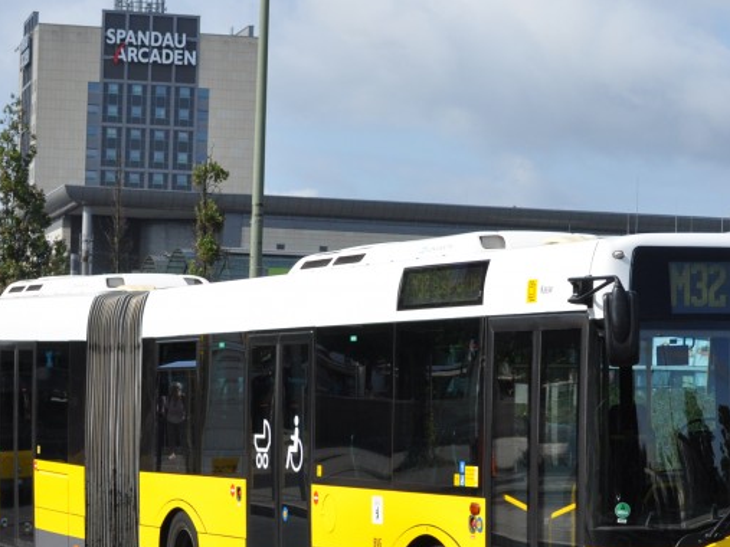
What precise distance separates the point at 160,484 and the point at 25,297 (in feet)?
15.6

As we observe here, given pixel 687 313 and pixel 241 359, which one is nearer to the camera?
pixel 687 313

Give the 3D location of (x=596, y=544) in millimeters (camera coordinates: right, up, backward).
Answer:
(1301, -1525, -11721)

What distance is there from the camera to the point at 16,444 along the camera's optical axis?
2146cm

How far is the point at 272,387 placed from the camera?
16255 millimetres

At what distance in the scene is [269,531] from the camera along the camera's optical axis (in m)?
16.1

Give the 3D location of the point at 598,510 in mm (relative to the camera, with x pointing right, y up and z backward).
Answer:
(1308, -1330, -11722)

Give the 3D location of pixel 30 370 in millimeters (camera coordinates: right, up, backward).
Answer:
(-3300, -968, -21092)

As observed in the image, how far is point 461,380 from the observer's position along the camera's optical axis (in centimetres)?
1339

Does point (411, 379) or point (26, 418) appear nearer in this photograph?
point (411, 379)

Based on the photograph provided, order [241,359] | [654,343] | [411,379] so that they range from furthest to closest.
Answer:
1. [241,359]
2. [411,379]
3. [654,343]

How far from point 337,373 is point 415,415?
1367mm

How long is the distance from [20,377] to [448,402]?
28.8ft

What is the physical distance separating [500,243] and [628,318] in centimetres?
241

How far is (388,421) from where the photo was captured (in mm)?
14368

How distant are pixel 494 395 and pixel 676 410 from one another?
1.52 meters

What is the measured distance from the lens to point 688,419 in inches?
463

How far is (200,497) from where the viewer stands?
17320mm

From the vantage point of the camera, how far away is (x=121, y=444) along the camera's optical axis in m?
19.0

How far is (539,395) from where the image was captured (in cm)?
1244

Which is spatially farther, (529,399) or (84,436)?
(84,436)

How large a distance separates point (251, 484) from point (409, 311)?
9.43ft

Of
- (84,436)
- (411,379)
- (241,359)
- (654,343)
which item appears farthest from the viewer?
(84,436)
